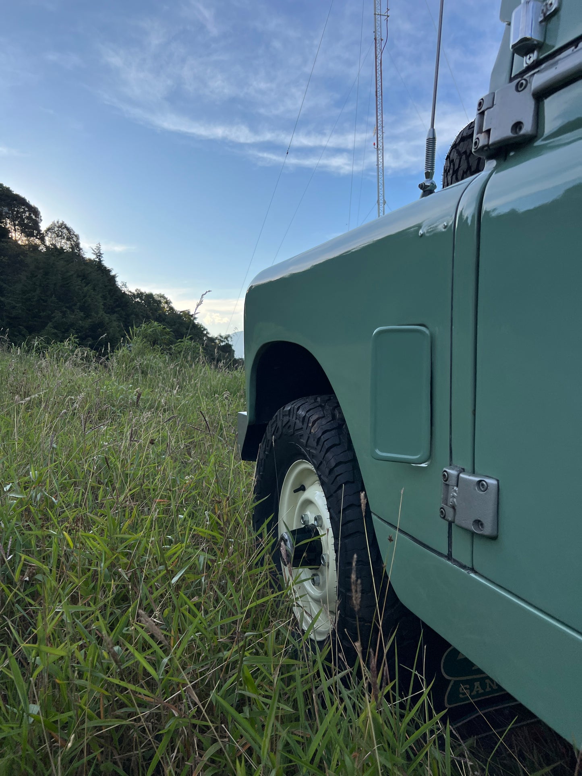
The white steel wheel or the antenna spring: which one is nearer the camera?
antenna spring
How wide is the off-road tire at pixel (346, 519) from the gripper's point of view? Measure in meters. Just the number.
0.24
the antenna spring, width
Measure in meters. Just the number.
0.02
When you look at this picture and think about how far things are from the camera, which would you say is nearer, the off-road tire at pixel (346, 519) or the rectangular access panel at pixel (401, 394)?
rectangular access panel
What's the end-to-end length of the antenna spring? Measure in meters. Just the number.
0.11
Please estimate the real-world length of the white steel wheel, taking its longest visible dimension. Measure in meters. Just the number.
0.46
